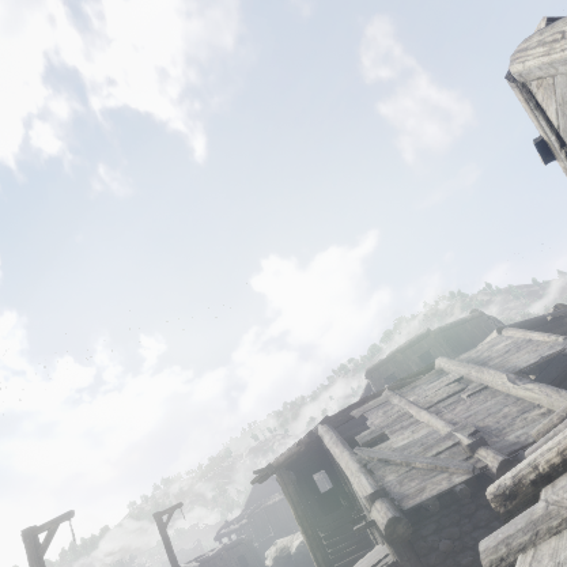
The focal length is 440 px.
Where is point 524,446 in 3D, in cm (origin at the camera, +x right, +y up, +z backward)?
(493, -350, -948)

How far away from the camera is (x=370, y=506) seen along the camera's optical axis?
9.58m

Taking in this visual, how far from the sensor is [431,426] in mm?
11976

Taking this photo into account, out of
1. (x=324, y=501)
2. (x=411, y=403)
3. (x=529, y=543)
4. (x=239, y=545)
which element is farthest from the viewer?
(x=239, y=545)

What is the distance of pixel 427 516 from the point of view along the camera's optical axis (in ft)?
31.1

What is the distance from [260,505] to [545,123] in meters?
42.8

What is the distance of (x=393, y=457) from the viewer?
11.0 metres

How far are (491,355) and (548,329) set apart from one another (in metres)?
2.86

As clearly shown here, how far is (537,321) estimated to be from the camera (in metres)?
16.2

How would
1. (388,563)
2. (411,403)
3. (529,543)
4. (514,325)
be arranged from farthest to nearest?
1. (514,325)
2. (411,403)
3. (388,563)
4. (529,543)

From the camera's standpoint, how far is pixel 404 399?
46.3 feet

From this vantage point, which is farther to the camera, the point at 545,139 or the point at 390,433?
the point at 390,433

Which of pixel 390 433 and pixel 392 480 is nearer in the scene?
pixel 392 480

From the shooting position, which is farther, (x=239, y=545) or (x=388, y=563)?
(x=239, y=545)

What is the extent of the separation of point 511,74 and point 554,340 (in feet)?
36.1

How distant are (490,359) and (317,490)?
10.6m

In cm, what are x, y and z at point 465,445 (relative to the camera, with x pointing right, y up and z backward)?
(402, -374, -1007)

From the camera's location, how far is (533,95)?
526cm

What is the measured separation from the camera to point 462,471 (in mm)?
9438

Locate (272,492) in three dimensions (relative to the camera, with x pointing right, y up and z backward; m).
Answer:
(-1.46, -24.40, -47.80)

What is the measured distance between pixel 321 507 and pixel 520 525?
19724mm

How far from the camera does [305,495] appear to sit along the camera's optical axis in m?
18.2

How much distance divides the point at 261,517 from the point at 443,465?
37.1 meters
